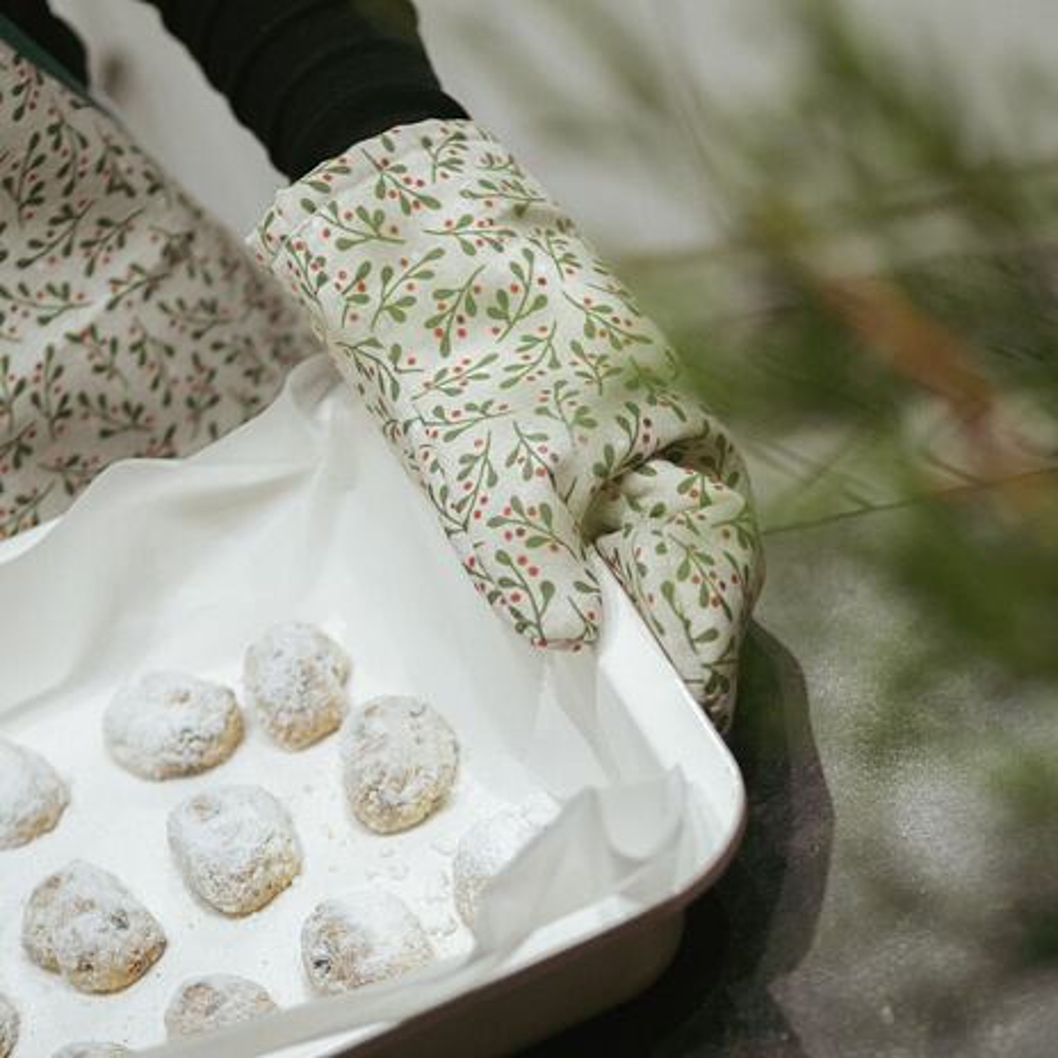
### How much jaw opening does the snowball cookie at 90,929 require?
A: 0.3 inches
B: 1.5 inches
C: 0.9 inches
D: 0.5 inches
B

